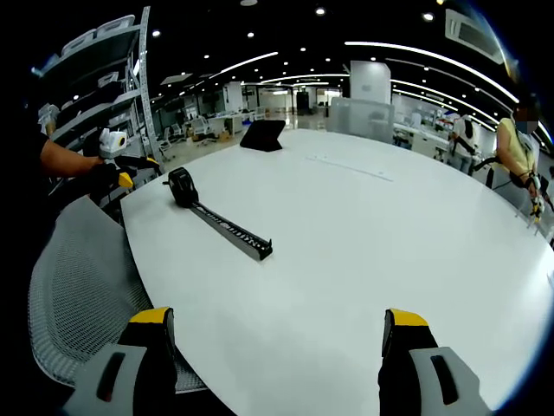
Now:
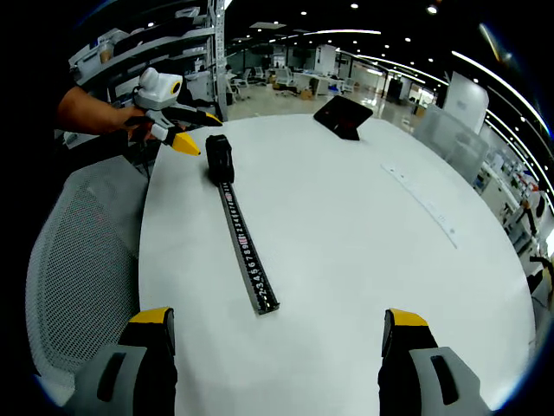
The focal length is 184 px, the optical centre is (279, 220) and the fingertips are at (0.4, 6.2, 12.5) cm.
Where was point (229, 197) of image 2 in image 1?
[201, 209]
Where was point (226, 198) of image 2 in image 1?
[199, 210]
